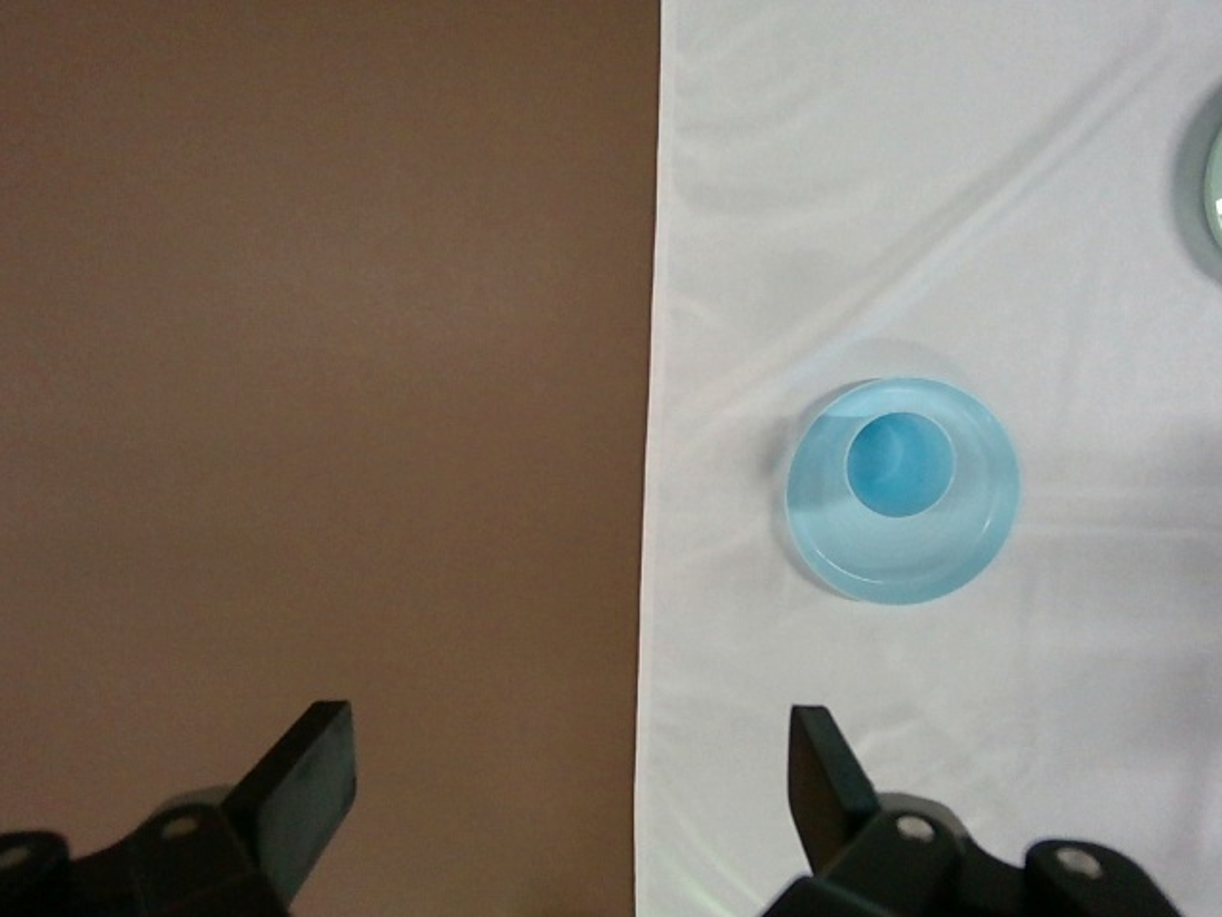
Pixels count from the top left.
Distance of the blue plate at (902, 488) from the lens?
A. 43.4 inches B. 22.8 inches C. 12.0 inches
B
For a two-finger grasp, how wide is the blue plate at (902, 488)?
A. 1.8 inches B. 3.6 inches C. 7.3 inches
C
